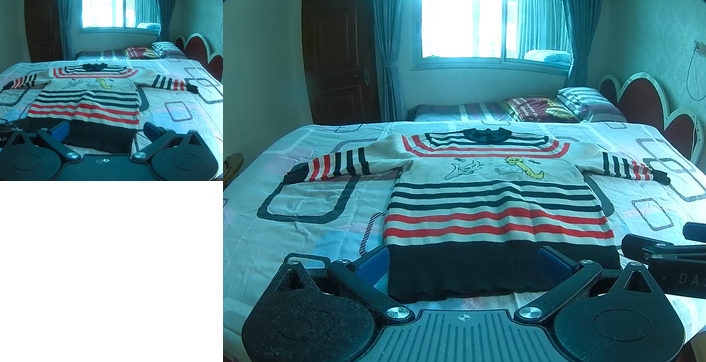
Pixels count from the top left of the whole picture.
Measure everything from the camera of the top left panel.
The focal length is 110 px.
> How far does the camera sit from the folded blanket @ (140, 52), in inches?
67.0 in.
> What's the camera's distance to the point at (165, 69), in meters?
0.727 m.
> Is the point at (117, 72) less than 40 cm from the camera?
No.
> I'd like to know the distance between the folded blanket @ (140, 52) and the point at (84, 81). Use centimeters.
138.5 cm.
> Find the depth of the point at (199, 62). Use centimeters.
142.8 cm.
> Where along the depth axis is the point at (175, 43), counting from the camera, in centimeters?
205.4 cm.
